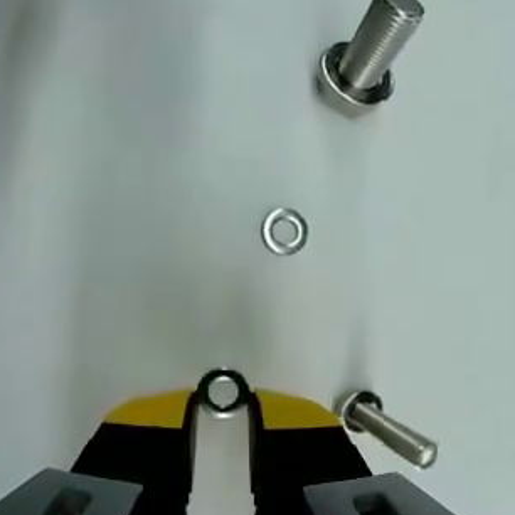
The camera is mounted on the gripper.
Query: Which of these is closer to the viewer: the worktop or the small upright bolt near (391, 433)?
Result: small upright bolt
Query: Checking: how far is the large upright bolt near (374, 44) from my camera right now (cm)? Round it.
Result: 11
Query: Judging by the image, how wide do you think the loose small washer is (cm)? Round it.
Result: 2
